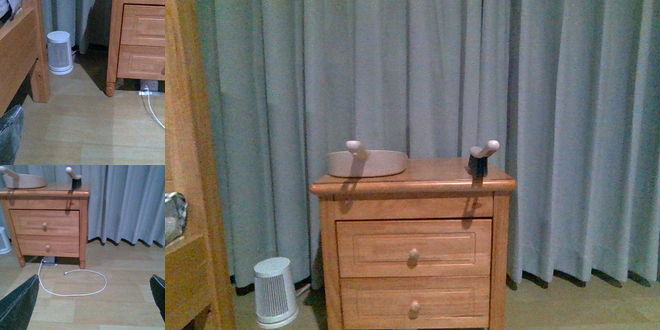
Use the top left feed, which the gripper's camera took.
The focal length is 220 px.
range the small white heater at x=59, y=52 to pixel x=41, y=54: 10.8 in
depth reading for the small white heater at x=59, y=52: 41.4 in
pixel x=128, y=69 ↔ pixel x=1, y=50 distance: 21.8 in
